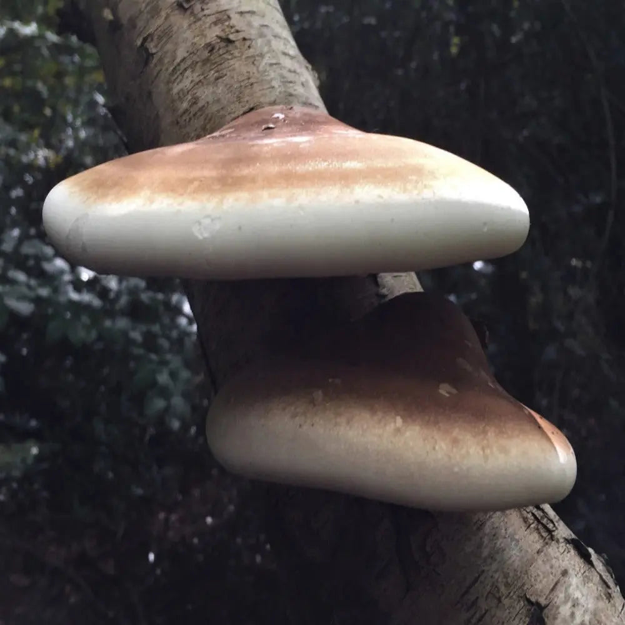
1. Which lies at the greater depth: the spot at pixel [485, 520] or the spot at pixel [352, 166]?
Probably the spot at pixel [485, 520].
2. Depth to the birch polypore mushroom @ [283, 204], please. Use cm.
I'd say 35.8 cm.
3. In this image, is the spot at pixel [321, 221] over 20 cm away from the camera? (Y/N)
Y
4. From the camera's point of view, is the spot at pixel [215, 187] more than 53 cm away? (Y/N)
N
